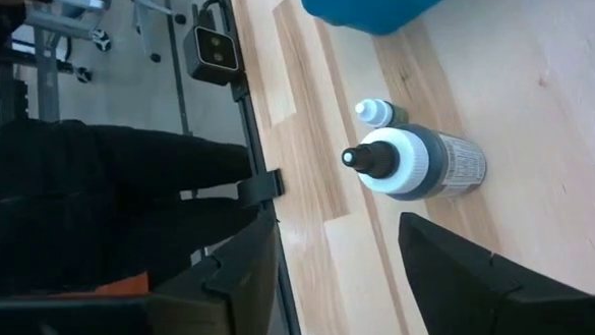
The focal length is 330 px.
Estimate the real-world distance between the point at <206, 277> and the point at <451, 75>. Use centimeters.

My estimate is 20.3 cm.

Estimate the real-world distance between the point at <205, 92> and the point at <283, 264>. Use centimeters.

My estimate is 180.9 cm.

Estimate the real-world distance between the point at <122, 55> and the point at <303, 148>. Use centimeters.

My estimate is 312.5 cm.

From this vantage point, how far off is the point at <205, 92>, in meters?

Looks like 1.956 m.

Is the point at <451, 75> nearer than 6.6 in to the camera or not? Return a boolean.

false

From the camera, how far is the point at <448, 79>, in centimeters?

Depth: 21.1 cm.

